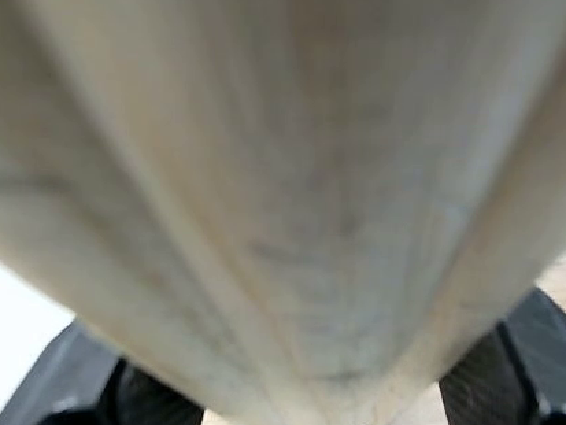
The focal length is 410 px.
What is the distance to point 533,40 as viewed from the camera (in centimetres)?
3.6

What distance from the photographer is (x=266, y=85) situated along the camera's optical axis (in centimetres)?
3.9

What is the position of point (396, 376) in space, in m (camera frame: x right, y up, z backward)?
(0.019, -0.027, -0.068)

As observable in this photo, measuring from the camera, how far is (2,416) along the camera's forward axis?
0.061 m

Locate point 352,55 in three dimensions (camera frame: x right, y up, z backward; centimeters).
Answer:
(0.6, 1.4, -3.7)

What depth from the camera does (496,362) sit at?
5.8 cm

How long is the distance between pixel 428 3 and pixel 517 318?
4.8 centimetres

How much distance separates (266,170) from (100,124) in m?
0.016

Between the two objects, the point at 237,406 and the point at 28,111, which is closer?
the point at 28,111

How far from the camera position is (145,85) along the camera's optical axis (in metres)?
0.041

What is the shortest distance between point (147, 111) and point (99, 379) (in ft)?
0.128

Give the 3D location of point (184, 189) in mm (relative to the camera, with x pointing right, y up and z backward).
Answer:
(-10, 2, -46)

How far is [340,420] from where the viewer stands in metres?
0.077

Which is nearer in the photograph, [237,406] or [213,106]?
[213,106]

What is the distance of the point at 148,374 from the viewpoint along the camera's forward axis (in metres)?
0.067

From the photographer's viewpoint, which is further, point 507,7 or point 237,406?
point 237,406

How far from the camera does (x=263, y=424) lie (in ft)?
0.257

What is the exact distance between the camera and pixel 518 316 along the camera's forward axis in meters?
0.060
